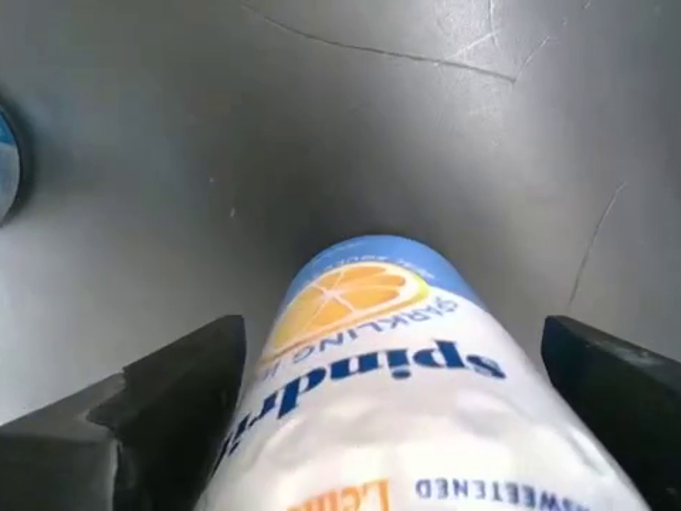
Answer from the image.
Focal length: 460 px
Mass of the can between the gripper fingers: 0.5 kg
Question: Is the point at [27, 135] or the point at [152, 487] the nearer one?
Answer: the point at [152, 487]

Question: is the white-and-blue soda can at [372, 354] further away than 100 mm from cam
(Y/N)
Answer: N

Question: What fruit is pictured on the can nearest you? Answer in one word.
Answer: Lemon

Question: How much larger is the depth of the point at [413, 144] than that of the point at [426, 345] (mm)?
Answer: 79 mm

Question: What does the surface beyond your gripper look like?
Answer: It is a smooth grey surface with several thin scratches or cracks.

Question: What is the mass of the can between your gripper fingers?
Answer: The can between my gripper fingers has a mass of 0.5 kg.

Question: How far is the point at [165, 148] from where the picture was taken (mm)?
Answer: 154 mm

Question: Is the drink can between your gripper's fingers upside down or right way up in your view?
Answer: Upside down

